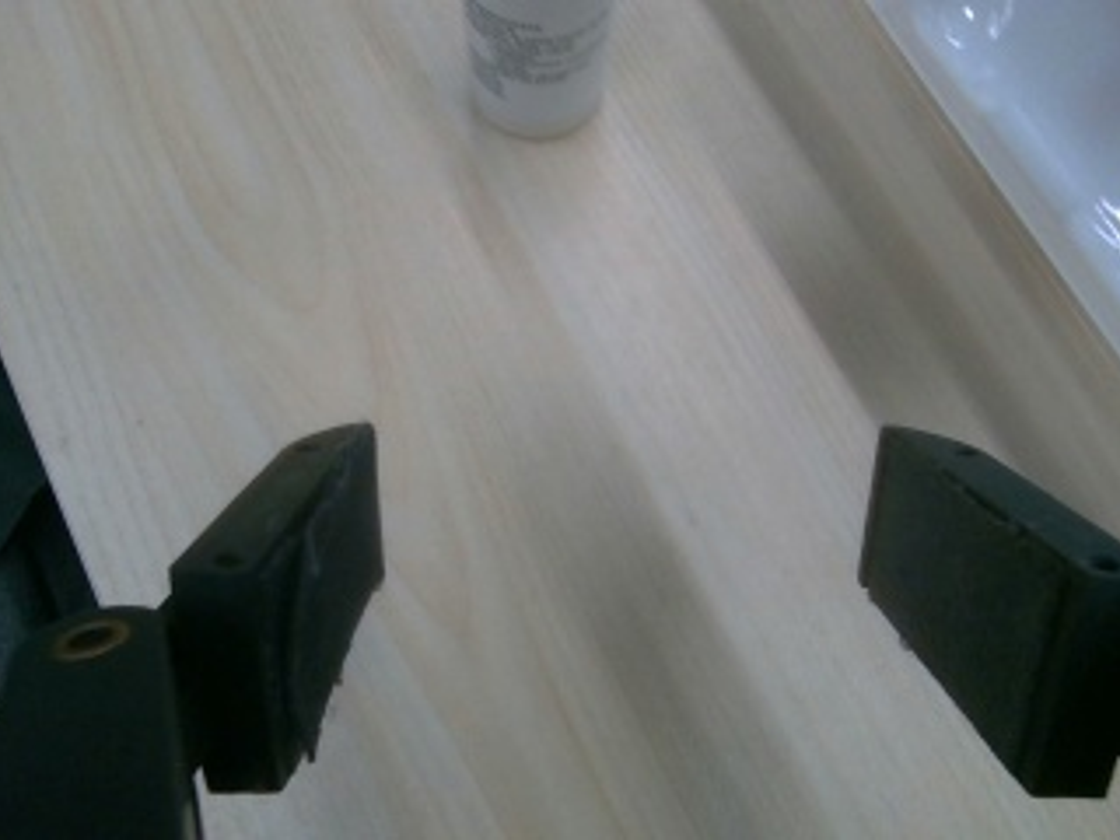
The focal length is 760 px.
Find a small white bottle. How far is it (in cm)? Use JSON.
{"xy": [540, 40], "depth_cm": 14.9}
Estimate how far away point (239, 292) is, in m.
0.166
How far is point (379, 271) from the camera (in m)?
0.168
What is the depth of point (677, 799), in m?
0.147
